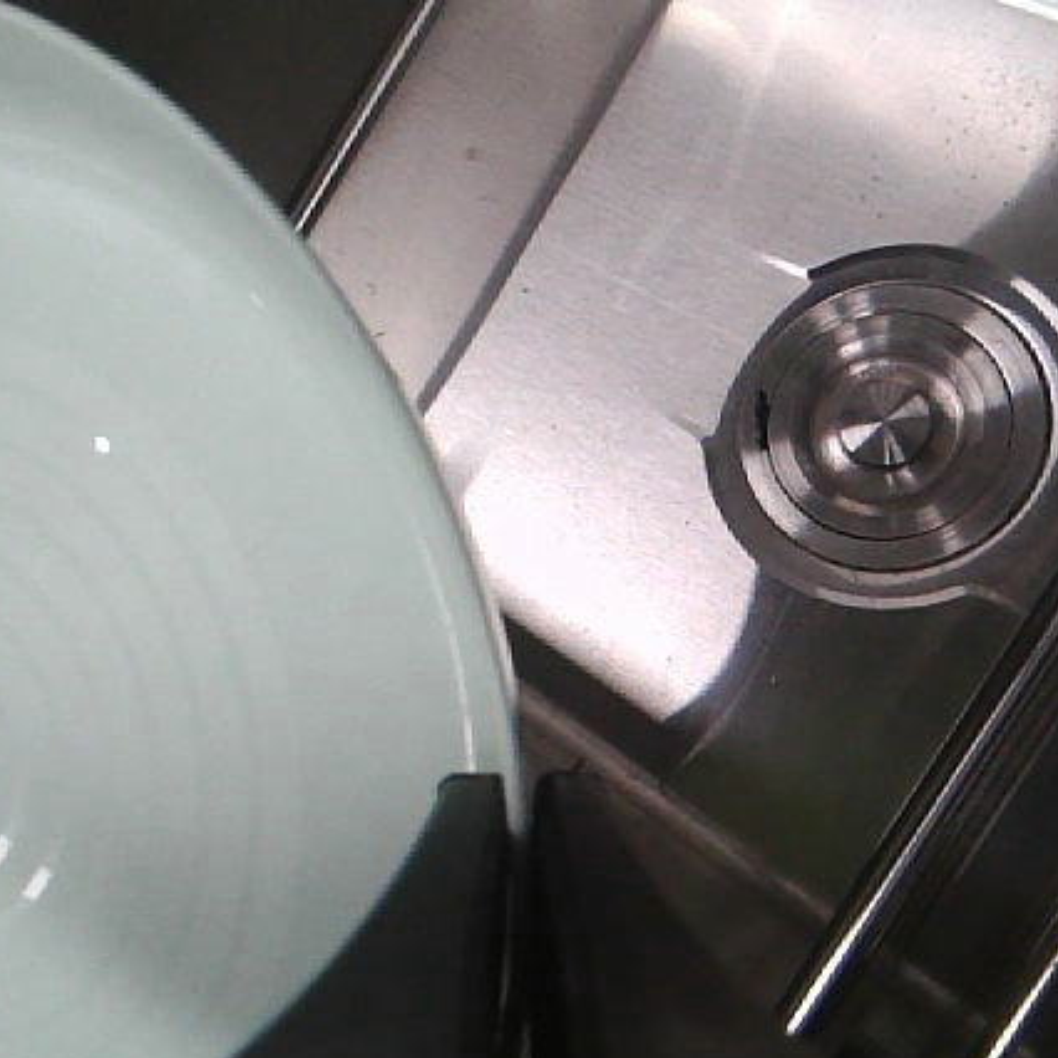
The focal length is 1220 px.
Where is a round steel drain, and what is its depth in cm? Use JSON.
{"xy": [892, 411], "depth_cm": 45.2}
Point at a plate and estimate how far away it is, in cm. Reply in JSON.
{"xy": [120, 659], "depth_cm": 14.5}
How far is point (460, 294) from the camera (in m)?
0.525
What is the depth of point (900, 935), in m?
0.415
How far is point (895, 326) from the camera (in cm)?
45.4
